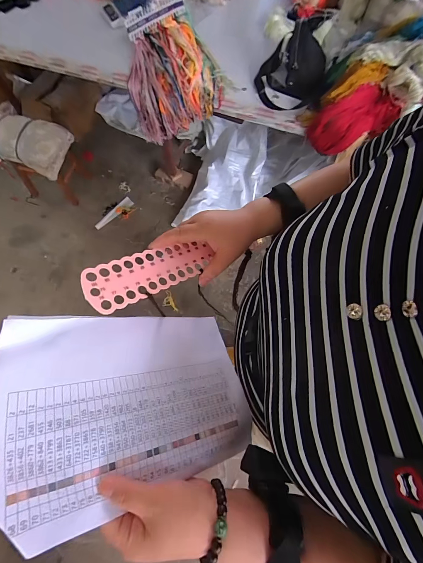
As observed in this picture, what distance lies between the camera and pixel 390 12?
43.97 inches

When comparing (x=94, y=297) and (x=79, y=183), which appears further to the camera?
(x=79, y=183)

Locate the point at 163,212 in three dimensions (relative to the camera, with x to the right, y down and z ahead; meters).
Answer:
(-0.303, -0.440, 1.677)

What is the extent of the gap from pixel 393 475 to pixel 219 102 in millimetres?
1274

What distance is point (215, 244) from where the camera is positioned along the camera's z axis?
0.378 meters

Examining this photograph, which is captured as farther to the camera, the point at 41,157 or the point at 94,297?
the point at 41,157

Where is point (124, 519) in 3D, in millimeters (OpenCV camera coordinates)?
(-81, 221, 246)

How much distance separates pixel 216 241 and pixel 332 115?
930mm

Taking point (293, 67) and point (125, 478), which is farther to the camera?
point (293, 67)

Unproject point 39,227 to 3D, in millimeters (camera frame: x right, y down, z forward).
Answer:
(-1142, -359, 1759)

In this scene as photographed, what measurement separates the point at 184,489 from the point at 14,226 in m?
1.970

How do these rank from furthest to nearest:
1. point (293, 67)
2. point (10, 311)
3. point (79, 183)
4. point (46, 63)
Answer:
1. point (79, 183)
2. point (10, 311)
3. point (46, 63)
4. point (293, 67)

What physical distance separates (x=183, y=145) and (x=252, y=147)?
577 mm

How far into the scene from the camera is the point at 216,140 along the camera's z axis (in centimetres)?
164.7

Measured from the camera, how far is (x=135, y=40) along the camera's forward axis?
1218 mm

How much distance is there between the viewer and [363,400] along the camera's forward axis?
0.666ft

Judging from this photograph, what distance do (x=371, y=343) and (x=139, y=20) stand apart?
1.628 metres

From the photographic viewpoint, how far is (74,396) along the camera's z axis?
0.287 metres

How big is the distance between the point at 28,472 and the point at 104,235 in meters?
1.569

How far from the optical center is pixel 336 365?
0.231 m

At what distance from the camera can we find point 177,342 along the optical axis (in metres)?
0.399

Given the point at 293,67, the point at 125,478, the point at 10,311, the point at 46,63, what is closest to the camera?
the point at 125,478

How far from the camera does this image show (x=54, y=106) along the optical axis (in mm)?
1785
